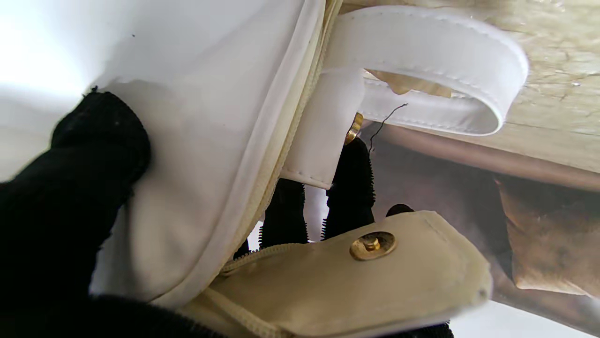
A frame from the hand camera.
Need to know the nearer one: the point at (545, 124) or the point at (446, 157). Answer in a sentence. -> The point at (545, 124) and the point at (446, 157) differ in depth, and the closer of them is the point at (545, 124).
What's the straight distance from the point at (446, 157) over to the point at (513, 287), in centimeters? A rough figure will do. Answer in a sentence. -> The point at (446, 157) and the point at (513, 287) sit about 21 centimeters from each other.
Which one's further back, the point at (558, 181) or the point at (576, 45)? Answer in a sentence. -> Between the point at (558, 181) and the point at (576, 45), the greater distance from the camera belongs to the point at (558, 181).
Is the point at (513, 287) at less than 80 centimeters from the camera? Answer yes or no. -> yes
Find the distance between the point at (576, 45) and the point at (545, 124). [centimeters] A rough figure will do. Answer in a sentence. -> A straight line from the point at (576, 45) to the point at (545, 124) would be 15 centimeters long.
